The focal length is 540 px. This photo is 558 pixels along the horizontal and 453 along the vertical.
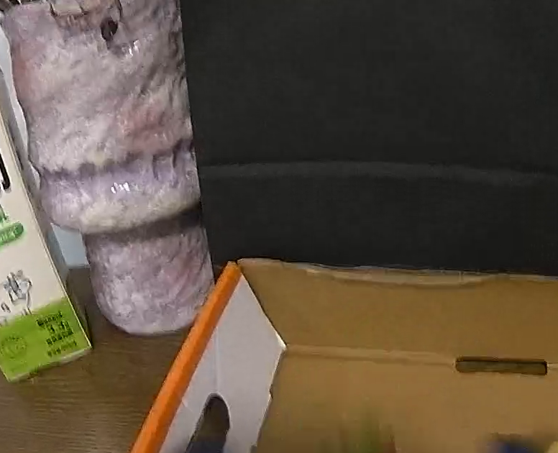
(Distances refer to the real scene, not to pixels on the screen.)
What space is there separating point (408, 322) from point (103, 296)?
0.216 meters

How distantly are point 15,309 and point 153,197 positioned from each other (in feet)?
0.419

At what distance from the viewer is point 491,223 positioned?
0.898 feet

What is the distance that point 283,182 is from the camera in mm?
294

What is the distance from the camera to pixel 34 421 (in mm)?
315

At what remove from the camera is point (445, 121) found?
0.259 metres

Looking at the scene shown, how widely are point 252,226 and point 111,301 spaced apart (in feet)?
0.432

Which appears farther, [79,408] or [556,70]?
[79,408]

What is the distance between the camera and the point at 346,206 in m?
0.293

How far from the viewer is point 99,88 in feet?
0.915

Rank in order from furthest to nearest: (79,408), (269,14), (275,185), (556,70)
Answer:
(79,408) → (275,185) → (269,14) → (556,70)

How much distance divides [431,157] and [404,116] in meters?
0.026

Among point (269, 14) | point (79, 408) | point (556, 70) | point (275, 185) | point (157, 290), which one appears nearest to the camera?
point (556, 70)

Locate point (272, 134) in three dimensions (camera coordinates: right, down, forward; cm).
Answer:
(-0.4, -5.0, 28.5)

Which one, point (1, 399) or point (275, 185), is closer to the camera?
point (275, 185)

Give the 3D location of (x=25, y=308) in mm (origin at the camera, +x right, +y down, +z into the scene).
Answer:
(-175, 49, 336)

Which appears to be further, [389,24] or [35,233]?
[35,233]

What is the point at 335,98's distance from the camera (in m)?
0.268

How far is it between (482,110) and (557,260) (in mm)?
97

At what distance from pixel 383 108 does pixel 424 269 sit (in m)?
0.095

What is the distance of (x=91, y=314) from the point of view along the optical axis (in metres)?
0.407

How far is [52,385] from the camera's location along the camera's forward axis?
0.342 meters

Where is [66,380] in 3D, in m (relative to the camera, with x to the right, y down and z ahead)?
(-0.152, 0.101, 0.345)
